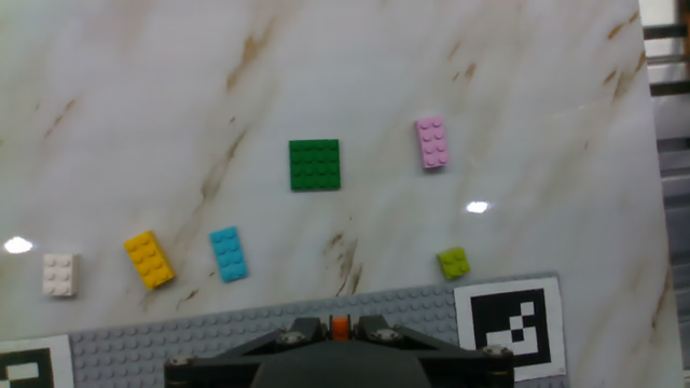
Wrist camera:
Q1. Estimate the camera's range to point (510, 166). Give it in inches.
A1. Looks like 13.0in.

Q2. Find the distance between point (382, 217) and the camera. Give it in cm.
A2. About 31.9cm from the camera.

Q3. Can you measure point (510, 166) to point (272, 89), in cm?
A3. My estimate is 16.6cm.

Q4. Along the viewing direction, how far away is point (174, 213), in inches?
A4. The camera is 12.0in from point (174, 213).

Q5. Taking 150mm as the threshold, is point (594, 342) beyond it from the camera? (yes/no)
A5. yes

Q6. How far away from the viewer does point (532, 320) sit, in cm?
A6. The camera is 32.5cm from point (532, 320).

